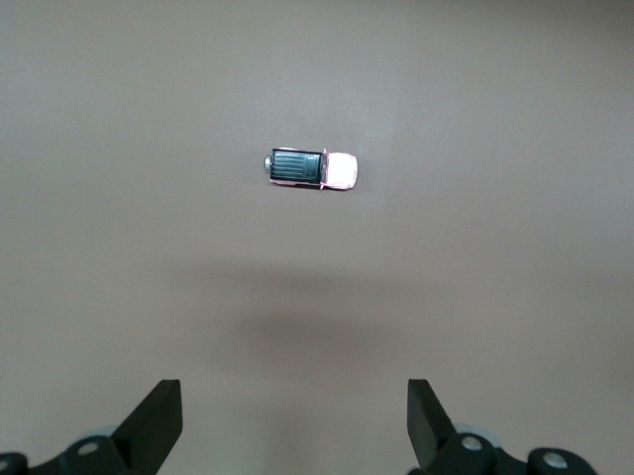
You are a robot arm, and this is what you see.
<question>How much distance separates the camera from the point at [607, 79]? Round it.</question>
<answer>The camera sees the point at [607, 79] at a depth of 0.55 m.</answer>
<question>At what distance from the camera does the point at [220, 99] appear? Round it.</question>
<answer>The point at [220, 99] appears at a camera distance of 0.56 m.</answer>
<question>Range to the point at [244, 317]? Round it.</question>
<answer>The distance from the camera to the point at [244, 317] is 0.61 m.</answer>
